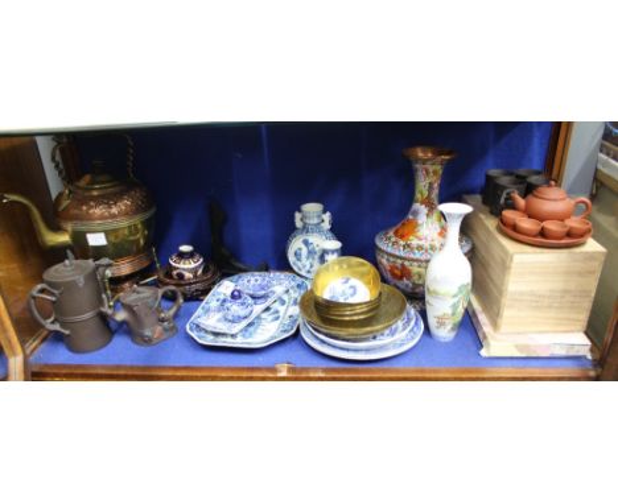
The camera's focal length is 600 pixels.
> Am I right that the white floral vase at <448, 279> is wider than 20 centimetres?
Nope.
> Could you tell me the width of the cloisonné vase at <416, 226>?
17.7 centimetres.
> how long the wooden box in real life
26.4 centimetres.
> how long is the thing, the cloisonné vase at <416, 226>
28.6 centimetres.
